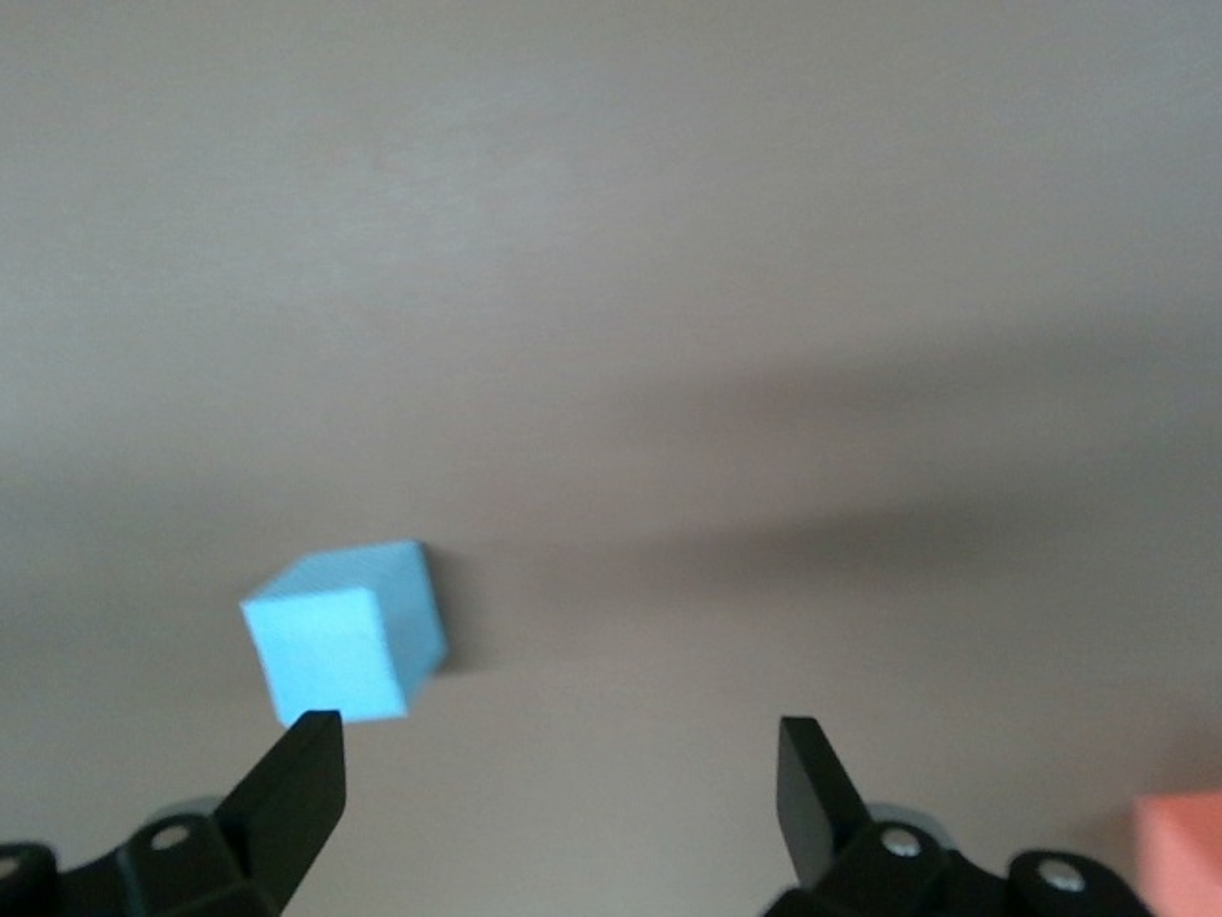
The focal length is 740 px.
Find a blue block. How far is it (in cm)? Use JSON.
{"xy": [346, 629], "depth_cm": 31.5}
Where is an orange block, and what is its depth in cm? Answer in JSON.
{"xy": [1177, 826], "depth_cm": 34.9}
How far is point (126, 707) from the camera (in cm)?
40.7
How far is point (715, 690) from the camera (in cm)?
37.4
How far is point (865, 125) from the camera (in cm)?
30.2
